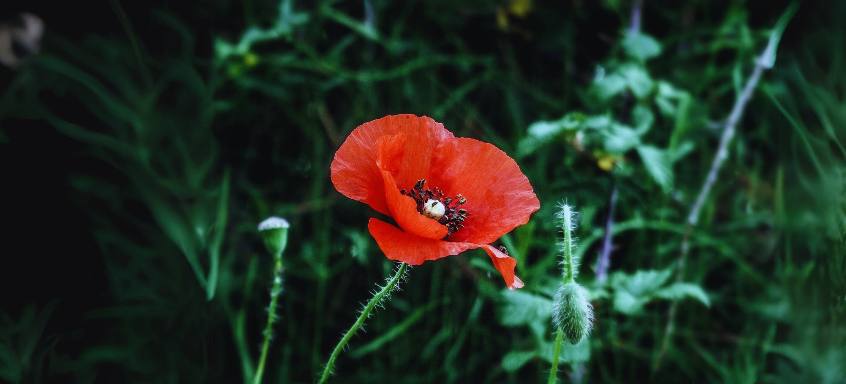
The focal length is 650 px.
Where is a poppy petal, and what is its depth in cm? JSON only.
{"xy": [365, 154], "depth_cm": 22.3}
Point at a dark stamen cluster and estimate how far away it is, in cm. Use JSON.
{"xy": [447, 202], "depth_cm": 23.5}
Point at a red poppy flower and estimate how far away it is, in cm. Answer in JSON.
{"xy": [433, 191], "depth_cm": 23.4}
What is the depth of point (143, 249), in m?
0.299
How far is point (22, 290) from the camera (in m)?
0.208
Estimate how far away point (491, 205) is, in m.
0.230
